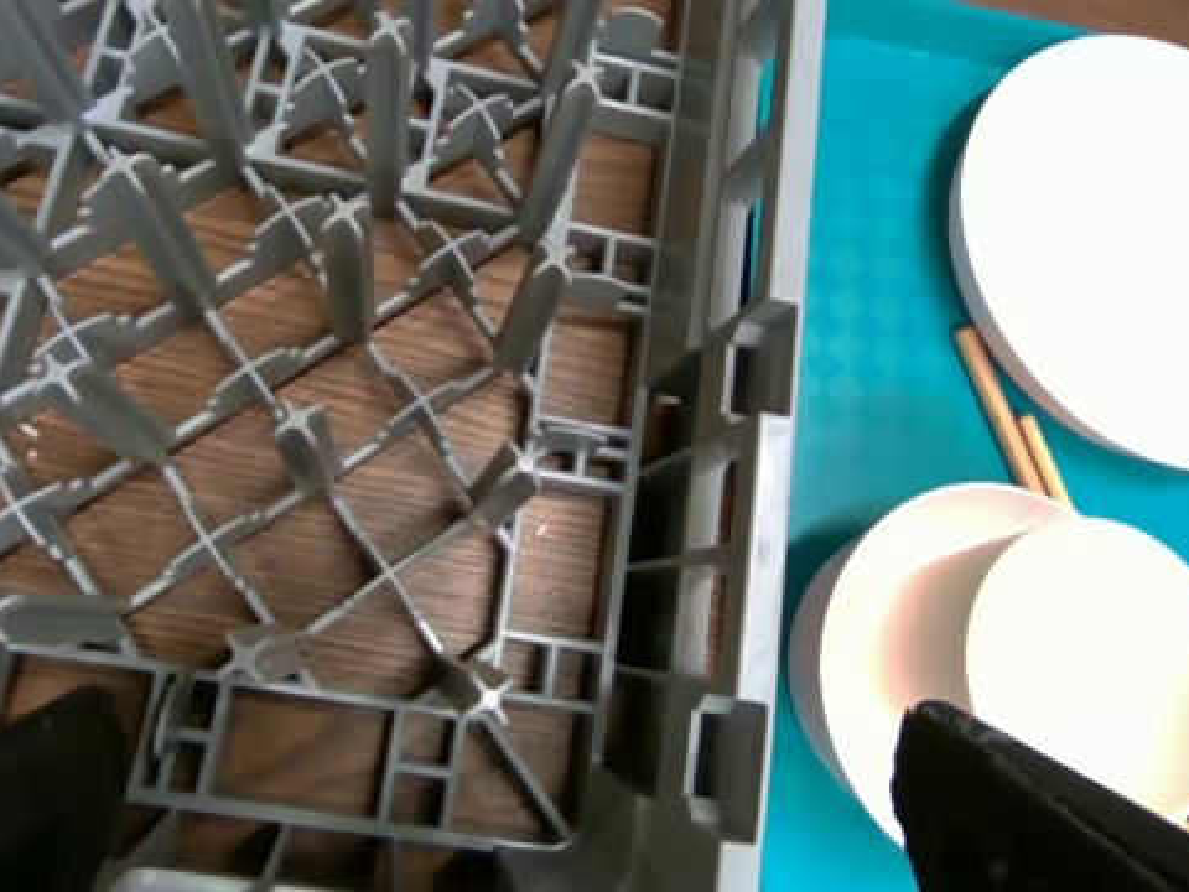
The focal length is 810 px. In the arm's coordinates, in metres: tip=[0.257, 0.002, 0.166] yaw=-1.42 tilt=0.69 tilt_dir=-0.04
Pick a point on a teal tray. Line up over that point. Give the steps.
Teal tray: pixel (895, 434)
Spot straight below the gripper: (425, 666)
Error right in the picture ≈ 0.174 m
Error up in the picture ≈ 0.086 m
Picture right, in the arm's axes = (cos(yaw), sin(yaw)) = (cos(-1.42), sin(-1.42)) = (0.150, -0.989)
Picture up, in the arm's axes = (-sin(yaw), cos(yaw)) = (0.989, 0.150)
Move = error right · picture right + error up · picture up = 0.174 · (0.150, -0.989) + 0.086 · (0.989, 0.150) = (0.111, -0.159) m
Goal = tip + move = (0.257, 0.002) + (0.111, -0.159) = (0.368, -0.157) m
Length of the move = √(0.111² + (-0.159)²) = 0.194 m
Lined up before the move (within 0.02 m)? 0.194 ≥ 0.02, so no
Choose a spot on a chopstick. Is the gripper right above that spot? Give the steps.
Chopstick: pixel (1026, 454)
Spot straight below the gripper: (425, 666)
Error right in the picture ≈ 0.224 m
Error up in the picture ≈ 0.079 m
Picture right, in the arm's axes = (cos(yaw), sin(yaw)) = (cos(-1.42), sin(-1.42)) = (0.150, -0.989)
Picture up, in the arm's axes = (-sin(yaw), cos(yaw)) = (0.989, 0.150)
Move = error right · picture right + error up · picture up = 0.224 · (0.150, -0.989) + 0.079 · (0.989, 0.150) = (0.112, -0.210) m
Goal = tip + move = (0.257, 0.002) + (0.112, -0.210) = (0.369, -0.208) m
Length of the move = √(0.112² + (-0.210)²) = 0.238 m
Lined up (within 0.02 m)? 0.238 ≥ 0.02, so no
